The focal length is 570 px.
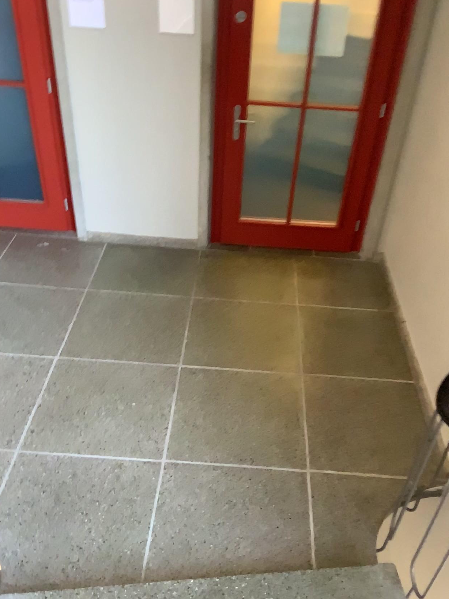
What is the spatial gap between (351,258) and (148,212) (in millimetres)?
1591

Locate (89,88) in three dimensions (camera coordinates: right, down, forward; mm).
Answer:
(-882, -1381, 3764)

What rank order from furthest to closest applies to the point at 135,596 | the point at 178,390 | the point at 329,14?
1. the point at 329,14
2. the point at 178,390
3. the point at 135,596

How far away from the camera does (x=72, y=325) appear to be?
3.62m

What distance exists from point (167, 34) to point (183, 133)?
640 millimetres

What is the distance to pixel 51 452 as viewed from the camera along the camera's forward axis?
9.35 ft

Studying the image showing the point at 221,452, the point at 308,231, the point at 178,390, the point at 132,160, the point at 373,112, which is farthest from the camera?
the point at 308,231

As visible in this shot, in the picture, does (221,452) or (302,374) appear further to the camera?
(302,374)

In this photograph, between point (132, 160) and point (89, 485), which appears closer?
point (89, 485)

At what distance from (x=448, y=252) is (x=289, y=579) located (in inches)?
71.9

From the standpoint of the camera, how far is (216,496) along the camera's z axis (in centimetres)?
270

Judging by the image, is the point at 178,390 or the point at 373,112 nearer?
the point at 178,390

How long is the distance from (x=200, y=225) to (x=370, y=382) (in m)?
1.78

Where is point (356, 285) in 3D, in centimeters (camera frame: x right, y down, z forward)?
(96, -10, 413)

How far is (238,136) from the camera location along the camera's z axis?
396 cm

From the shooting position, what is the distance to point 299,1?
136 inches

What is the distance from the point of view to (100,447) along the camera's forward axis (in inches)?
114

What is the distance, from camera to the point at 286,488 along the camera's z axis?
2.75m

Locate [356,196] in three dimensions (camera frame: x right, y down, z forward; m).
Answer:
(0.97, -0.75, 4.15)

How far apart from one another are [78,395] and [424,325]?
6.64 feet

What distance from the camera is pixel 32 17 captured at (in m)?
3.59

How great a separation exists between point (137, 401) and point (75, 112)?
6.65 ft

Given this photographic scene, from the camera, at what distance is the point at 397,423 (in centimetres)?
309
